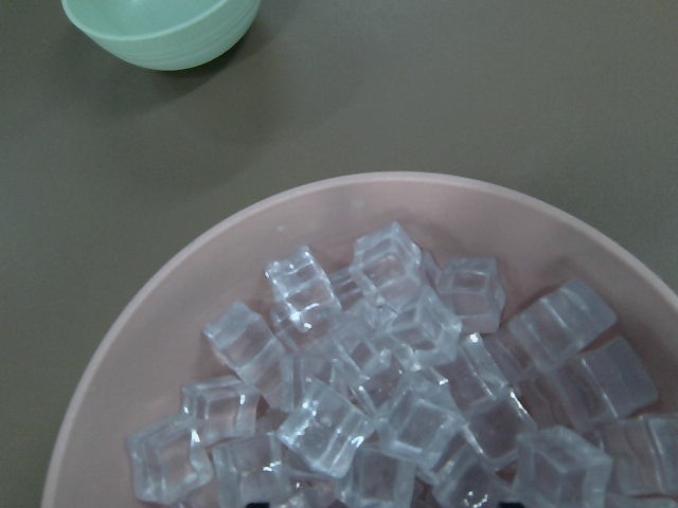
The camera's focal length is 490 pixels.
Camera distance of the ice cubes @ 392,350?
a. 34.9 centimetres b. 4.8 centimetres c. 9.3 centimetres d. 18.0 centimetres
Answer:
d. 18.0 centimetres
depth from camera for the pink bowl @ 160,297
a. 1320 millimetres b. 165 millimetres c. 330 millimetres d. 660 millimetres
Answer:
b. 165 millimetres
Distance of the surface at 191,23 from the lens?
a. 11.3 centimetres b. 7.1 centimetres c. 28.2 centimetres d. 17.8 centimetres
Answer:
c. 28.2 centimetres
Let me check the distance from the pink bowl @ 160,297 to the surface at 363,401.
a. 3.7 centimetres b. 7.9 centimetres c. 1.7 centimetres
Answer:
b. 7.9 centimetres
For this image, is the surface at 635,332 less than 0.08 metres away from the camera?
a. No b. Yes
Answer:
a. No
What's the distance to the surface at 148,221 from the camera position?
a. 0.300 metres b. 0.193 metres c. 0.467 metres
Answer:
a. 0.300 metres
